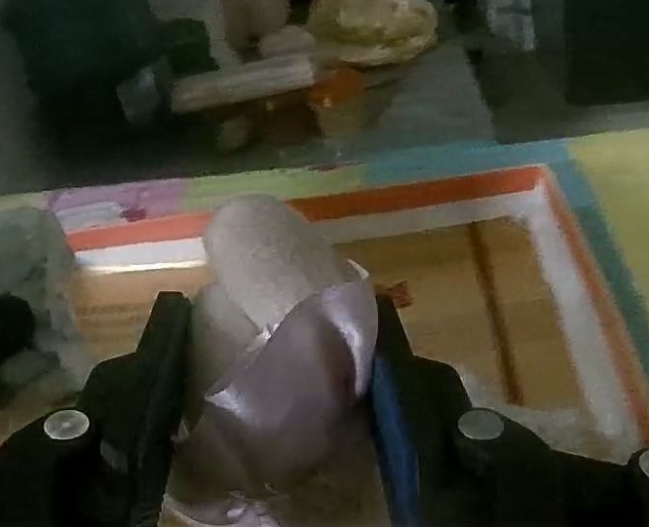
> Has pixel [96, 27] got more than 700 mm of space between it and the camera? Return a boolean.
true
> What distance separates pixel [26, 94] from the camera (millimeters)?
Approximately 966 mm.
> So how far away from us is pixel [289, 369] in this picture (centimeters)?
Close to 9.7 cm.
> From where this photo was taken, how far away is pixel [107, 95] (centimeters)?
Depth: 95.7 cm.
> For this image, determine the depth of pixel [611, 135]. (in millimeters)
I'd estimate 355 mm.
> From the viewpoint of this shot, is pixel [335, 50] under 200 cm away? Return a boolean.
true
